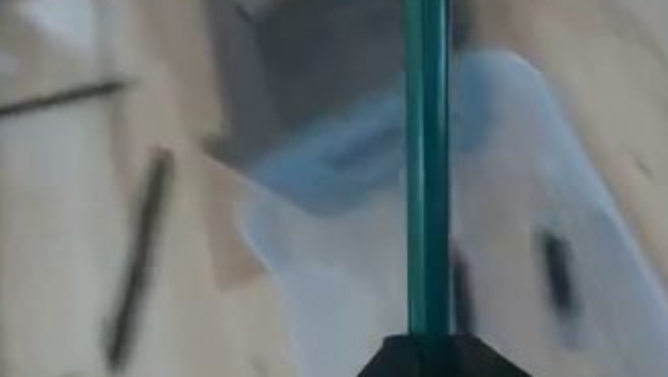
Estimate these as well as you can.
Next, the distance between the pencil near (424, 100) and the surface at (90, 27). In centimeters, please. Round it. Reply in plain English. Looks like 51 cm.
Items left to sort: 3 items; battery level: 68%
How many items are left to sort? 3 items
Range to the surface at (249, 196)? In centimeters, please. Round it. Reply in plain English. Roughly 40 cm from the viewpoint.
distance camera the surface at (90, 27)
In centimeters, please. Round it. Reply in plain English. 55 cm from the camera.
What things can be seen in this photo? A green rod, a translucent plastic container, a dark grey flat-sided object and several thin dark items are in view on a light wooden surface.
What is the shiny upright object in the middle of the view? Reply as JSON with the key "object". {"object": "rod"}
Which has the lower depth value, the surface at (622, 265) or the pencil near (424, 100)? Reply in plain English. Going with the pencil near (424, 100).
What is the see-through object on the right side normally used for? It is normally used for holding or storing things.
